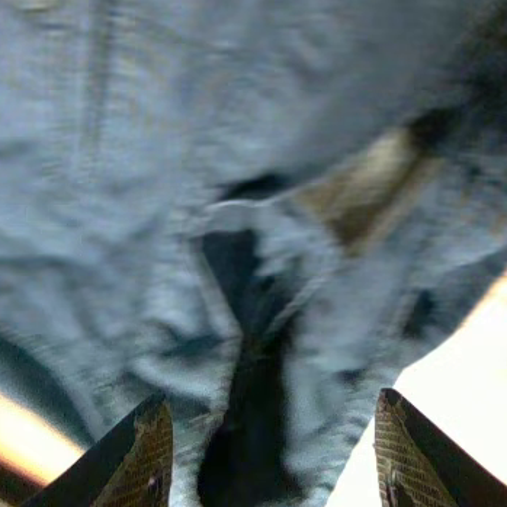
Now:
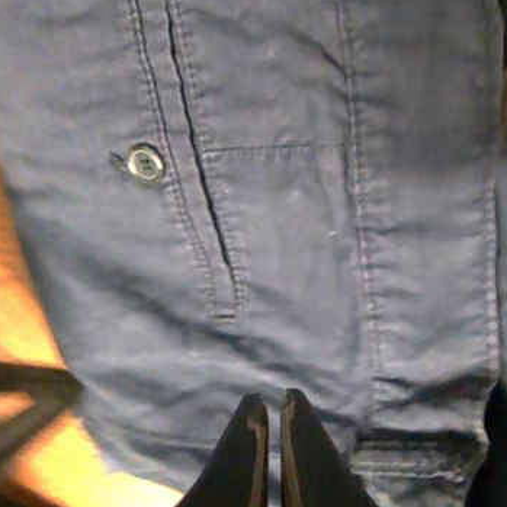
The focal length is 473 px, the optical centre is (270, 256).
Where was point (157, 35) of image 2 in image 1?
out of view
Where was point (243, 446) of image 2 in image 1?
on the gripper
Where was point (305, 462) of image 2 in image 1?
on the gripper
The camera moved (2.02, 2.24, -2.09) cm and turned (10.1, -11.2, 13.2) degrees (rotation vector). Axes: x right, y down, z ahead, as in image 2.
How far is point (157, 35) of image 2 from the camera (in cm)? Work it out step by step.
Match in image 1: out of view, so can't triangulate
Depth ≈ 16.1 cm
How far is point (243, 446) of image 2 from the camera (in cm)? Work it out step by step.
Match in image 1: it moves with the camera, so can't triangulate
Depth ≈ 6.9 cm
